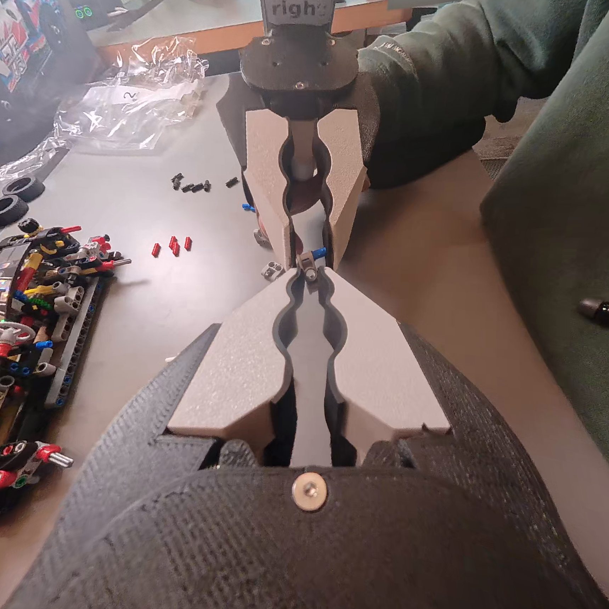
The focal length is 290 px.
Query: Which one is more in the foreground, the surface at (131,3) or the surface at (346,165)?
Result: the surface at (346,165)
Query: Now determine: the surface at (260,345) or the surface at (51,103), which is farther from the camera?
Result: the surface at (51,103)
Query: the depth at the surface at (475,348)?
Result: ~20 cm
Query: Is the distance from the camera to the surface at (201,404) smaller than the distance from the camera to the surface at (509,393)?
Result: yes
